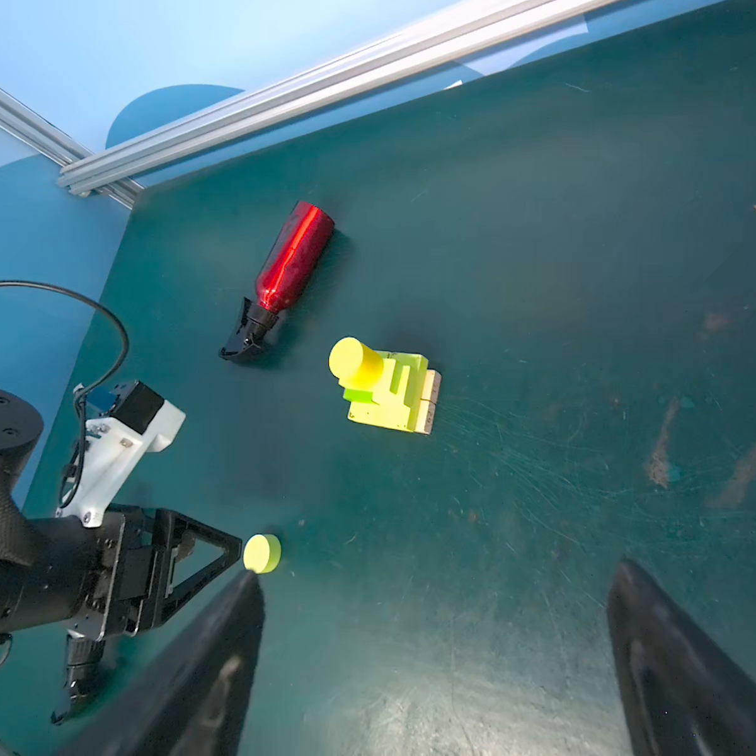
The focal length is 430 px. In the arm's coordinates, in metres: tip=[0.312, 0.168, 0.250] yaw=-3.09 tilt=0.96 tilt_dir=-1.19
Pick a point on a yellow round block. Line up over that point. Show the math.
Yellow round block: at (263, 549)
Spot straight below the gripper: (568, 561)
Offset right in the picture ≈ -0.261 m
Offset up in the picture ≈ 0.009 m
Picture right, in the arm's axes = (cos(yaw), sin(yaw)) = (cos(-3.09), sin(-3.09)) = (-0.999, -0.052)
Picture up, in the arm's axes = (-sin(yaw), cos(yaw)) = (0.052, -0.999)
Move = offset right × picture right + offset up × picture up = -0.261 × (-0.999, -0.052) + 0.009 × (0.052, -0.999) = (0.261, 0.005) m
Target = tip + move = (0.312, 0.168) + (0.261, 0.005) = (0.573, 0.173) m
Length of the move = √(0.261² + 0.005²) = 0.261 m
Already lined up (within 0.02 m)? 0.261 ≥ 0.02, so no
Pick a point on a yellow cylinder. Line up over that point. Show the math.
Yellow cylinder: at (355, 363)
Spot straight below the gripper: (568, 561)
Offset right in the picture ≈ -0.123 m
Offset up in the picture ≈ 0.127 m
Picture right, in the arm's axes = (cos(yaw), sin(yaw)) = (cos(-3.09), sin(-3.09)) = (-0.999, -0.052)
Picture up, in the arm's axes = (-sin(yaw), cos(yaw)) = (0.052, -0.999)
Move = offset right × picture right + offset up × picture up = -0.123 × (-0.999, -0.052) + 0.127 × (0.052, -0.999) = (0.129, -0.120) m
Target = tip + move = (0.312, 0.168) + (0.129, -0.120) = (0.441, 0.048) m
Length of the move = √(0.129² + (-0.120)²) = 0.176 m
Already lined up (within 0.02 m)? 0.176 ≥ 0.02, so no
